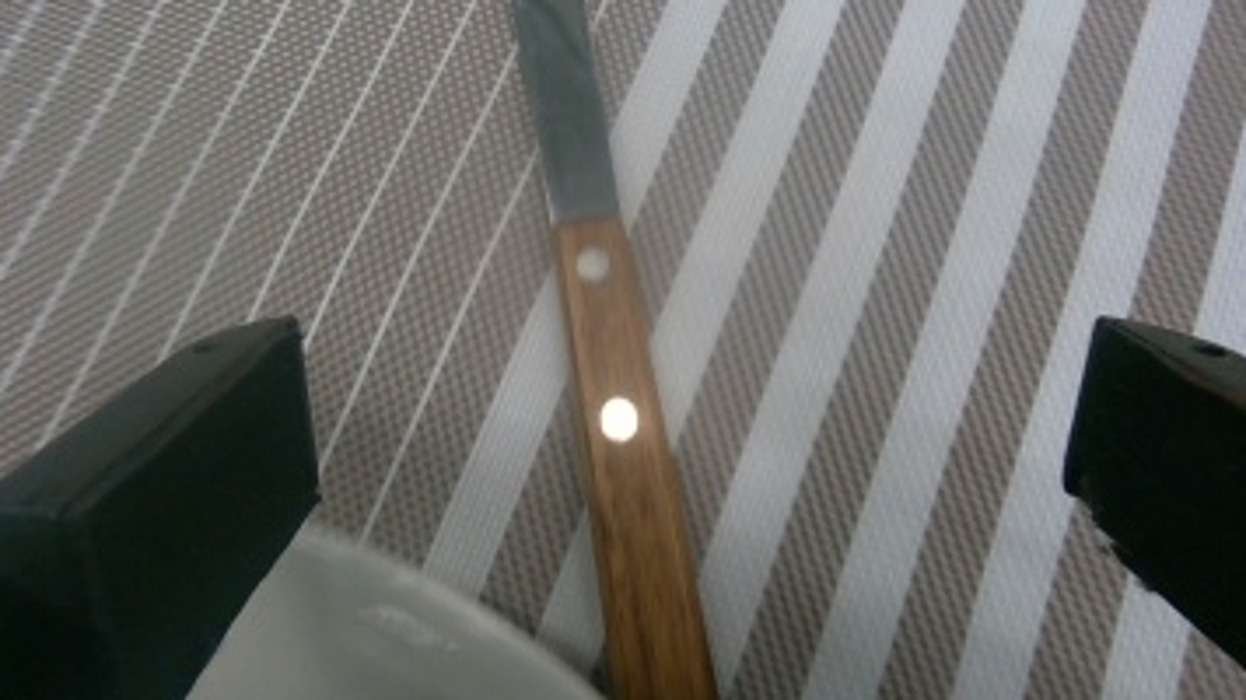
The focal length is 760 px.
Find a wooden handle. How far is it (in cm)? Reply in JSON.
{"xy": [649, 572], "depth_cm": 12.3}
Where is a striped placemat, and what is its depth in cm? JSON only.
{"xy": [988, 124], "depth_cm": 14.7}
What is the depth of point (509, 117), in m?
0.151
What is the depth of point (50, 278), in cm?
14.8
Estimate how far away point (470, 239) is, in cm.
14.6
